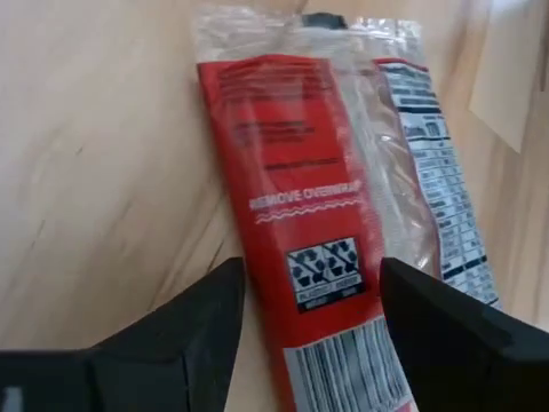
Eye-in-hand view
[INFO] sensor-to-point at (x=105, y=68) distance (centimetres): 10.0
[INFO] depth of the point at (x=391, y=386) (centimetres): 10.9
[INFO] the point at (x=437, y=129) depth from viewpoint (centimetres): 14.2
[INFO] the point at (x=22, y=231) distance to camera (centimetres): 8.6
[INFO] camera range to the point at (x=460, y=54) (centimetres): 17.5
